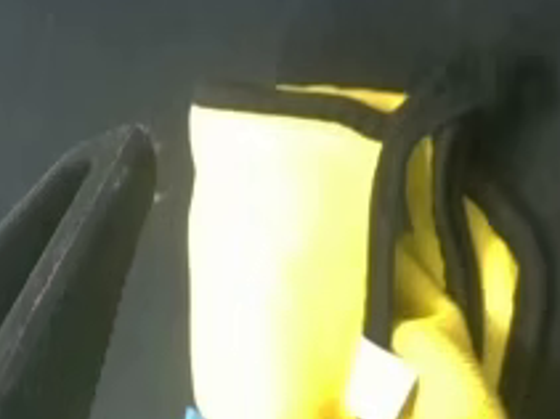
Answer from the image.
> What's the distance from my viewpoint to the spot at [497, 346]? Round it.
0.29 m
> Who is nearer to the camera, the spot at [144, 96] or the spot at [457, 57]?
the spot at [457, 57]
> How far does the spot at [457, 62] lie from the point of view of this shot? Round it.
0.30 m
